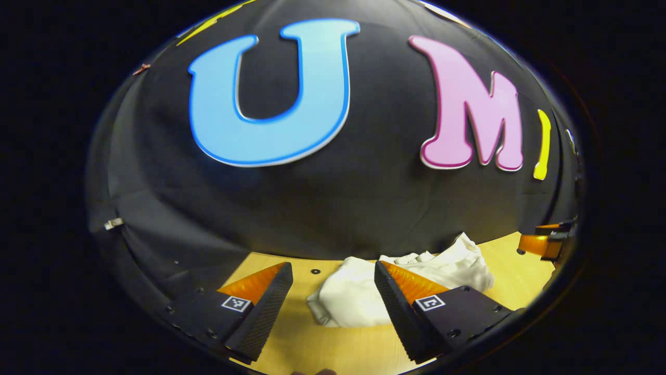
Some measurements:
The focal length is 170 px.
* **closest between the surface at 304,240 and the surface at 272,145:** The surface at 272,145
* **further back: the surface at 355,247 or the white garment near 359,297:** The surface at 355,247
* **nearest pick (the surface at 340,191, the surface at 231,269):** The surface at 340,191
